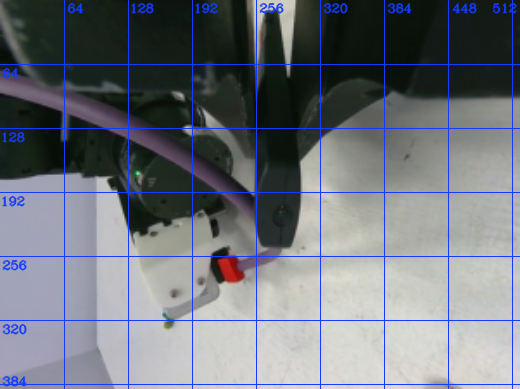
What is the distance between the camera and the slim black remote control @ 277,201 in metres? 0.090 m
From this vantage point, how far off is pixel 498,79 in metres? 0.033 m
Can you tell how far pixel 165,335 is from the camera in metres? 0.448 m
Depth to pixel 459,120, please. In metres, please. 0.147 m
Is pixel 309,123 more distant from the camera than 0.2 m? no
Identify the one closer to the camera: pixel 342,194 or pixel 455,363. pixel 455,363
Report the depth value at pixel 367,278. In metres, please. 0.189 m
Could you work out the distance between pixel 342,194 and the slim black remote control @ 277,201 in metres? 0.120 m
